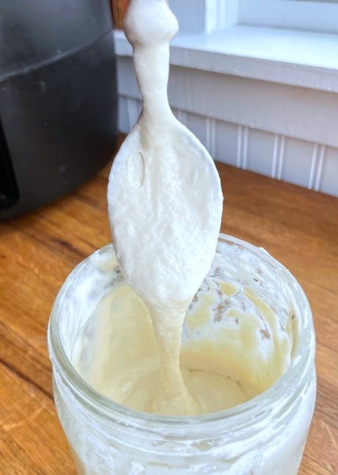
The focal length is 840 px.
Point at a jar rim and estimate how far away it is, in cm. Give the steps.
Location: (179, 422)
Opposite edges: (62, 376), (312, 345)
Size in the image = √((312 - 62)² + (376 - 345)²) = 252 px
Real size ≈ 8.2 cm
Depth = focal length × real size / size in the image = 840 × 8.2 / 252 = 27.3 cm
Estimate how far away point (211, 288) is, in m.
0.357
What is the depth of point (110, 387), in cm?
35.8
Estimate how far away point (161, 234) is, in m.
0.286
